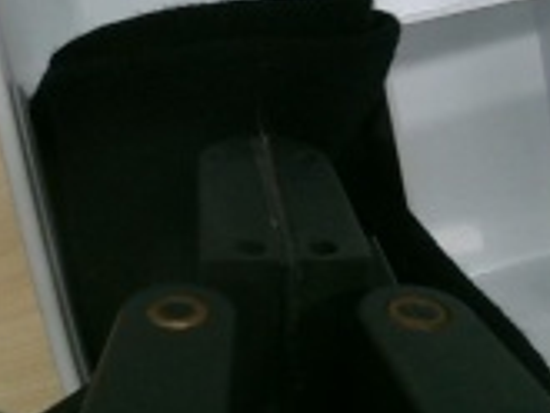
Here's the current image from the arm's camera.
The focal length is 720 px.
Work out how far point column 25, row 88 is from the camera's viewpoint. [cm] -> Approx. 9.0 cm.
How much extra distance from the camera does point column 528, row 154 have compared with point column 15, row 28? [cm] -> Approx. 9.5 cm.
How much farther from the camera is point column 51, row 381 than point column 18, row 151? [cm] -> Approx. 8.6 cm.
